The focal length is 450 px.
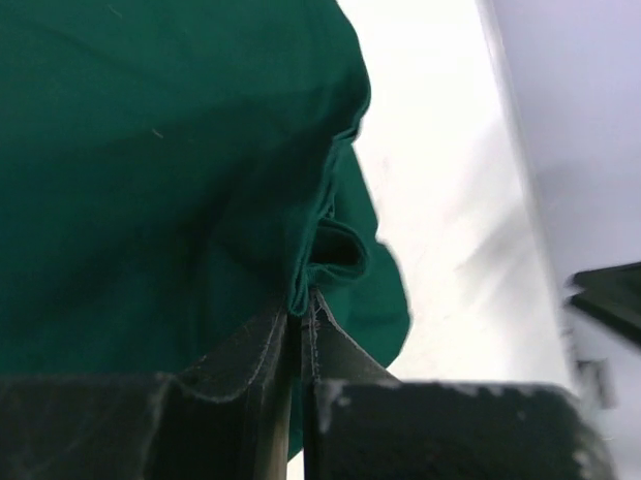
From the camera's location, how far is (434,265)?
0.456 m

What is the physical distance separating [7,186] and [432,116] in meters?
0.385

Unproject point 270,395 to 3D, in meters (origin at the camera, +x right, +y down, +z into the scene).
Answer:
(-0.009, 0.027, 0.078)

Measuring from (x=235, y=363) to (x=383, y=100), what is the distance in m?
0.367

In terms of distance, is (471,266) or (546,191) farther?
(546,191)

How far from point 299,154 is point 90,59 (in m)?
0.109

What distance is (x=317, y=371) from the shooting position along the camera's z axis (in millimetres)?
79

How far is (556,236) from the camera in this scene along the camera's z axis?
65.1cm

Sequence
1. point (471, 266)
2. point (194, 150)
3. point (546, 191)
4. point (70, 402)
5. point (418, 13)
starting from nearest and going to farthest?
point (70, 402)
point (194, 150)
point (418, 13)
point (471, 266)
point (546, 191)

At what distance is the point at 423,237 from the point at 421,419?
425mm

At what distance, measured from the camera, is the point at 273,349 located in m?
0.091

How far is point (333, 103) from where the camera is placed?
0.267 meters

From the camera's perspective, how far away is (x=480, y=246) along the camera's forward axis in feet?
1.684

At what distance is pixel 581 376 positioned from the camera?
72.4 centimetres

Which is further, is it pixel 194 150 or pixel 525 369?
pixel 525 369

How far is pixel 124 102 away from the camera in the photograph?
0.658ft

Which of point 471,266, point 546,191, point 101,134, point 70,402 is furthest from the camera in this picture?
point 546,191

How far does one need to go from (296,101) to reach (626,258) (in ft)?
1.820

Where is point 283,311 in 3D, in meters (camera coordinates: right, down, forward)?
(-0.010, 0.019, 0.117)

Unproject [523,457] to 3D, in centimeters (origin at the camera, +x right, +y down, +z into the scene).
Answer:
(1.3, 1.4, 2.9)

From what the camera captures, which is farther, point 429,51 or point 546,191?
point 546,191

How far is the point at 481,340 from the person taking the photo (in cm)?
51.2

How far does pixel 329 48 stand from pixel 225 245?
0.438 ft
